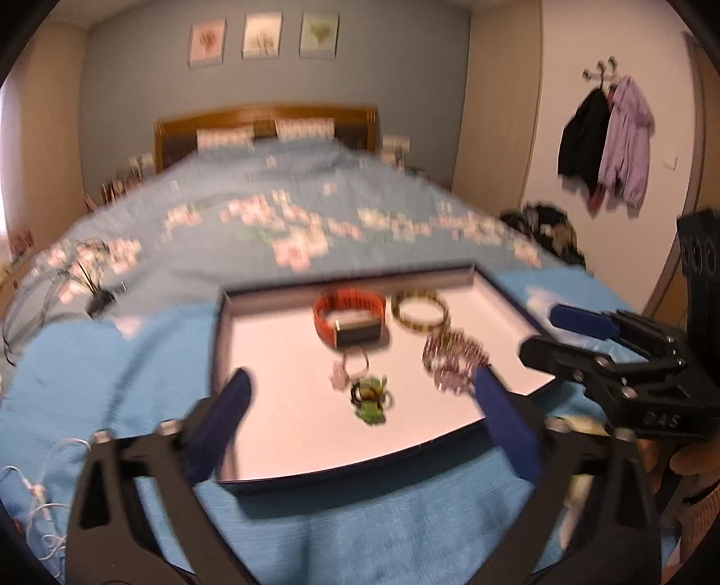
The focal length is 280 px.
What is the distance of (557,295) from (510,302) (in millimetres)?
144

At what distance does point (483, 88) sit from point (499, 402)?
2665mm

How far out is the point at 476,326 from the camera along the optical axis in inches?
10.89

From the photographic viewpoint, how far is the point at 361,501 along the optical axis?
0.13m

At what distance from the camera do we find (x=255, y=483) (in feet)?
0.35

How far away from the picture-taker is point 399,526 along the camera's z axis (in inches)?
4.54

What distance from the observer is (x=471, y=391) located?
20.4 centimetres

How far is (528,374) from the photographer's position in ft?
0.72

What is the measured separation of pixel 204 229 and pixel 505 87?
2.34 m

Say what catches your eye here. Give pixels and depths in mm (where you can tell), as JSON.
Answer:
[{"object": "small pink-charm ring", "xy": [348, 366]}, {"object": "orange watch", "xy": [348, 311], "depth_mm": 278}, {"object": "white-lined tray", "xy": [269, 396], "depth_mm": 187}, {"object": "gold-green bangle", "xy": [420, 309]}, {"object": "blue towel", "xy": [135, 361], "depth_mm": 182}, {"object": "green-bead cord", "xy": [369, 398]}]

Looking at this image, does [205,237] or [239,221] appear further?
[239,221]

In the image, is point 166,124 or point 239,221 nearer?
point 239,221

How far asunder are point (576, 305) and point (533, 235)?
1311mm

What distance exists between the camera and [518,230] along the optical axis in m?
1.49

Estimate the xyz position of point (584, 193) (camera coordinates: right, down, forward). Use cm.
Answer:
(134.6, -59.1, 120.3)

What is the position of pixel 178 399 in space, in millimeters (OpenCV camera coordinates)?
(-142, 84, 167)

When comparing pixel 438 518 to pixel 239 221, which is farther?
pixel 239 221

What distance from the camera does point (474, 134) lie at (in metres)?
2.05
